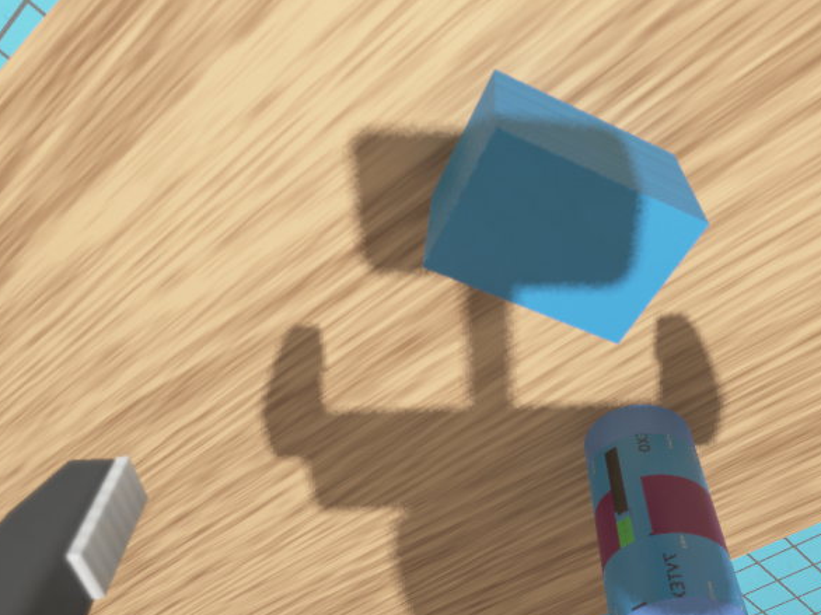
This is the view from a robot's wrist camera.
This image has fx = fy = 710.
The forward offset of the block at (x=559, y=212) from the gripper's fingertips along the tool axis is 8.4cm.
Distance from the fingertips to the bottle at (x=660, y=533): 14.5cm.
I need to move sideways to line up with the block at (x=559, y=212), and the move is 1.9cm to the right.
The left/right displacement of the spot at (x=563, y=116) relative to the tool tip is 2.3cm to the right.
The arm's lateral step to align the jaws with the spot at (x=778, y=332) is 10.7cm to the right.
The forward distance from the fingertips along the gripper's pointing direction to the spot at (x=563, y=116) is 11.4cm.
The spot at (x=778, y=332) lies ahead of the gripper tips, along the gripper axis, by 12.4cm.
